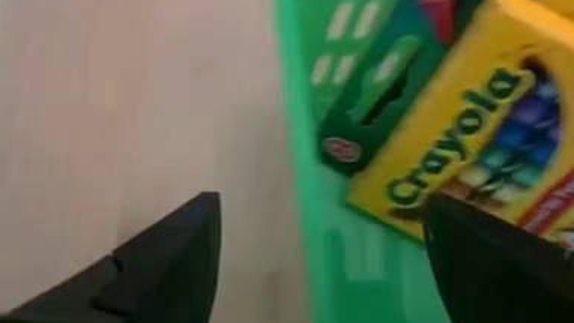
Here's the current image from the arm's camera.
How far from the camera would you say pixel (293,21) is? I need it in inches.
4.1 inches.
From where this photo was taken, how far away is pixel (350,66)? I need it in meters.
0.134 meters.
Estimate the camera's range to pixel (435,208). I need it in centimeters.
10.4 centimeters.
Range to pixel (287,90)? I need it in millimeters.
101 millimeters.
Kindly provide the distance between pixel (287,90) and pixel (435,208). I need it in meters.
0.040 meters.
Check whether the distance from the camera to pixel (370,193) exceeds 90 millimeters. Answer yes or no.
Yes.
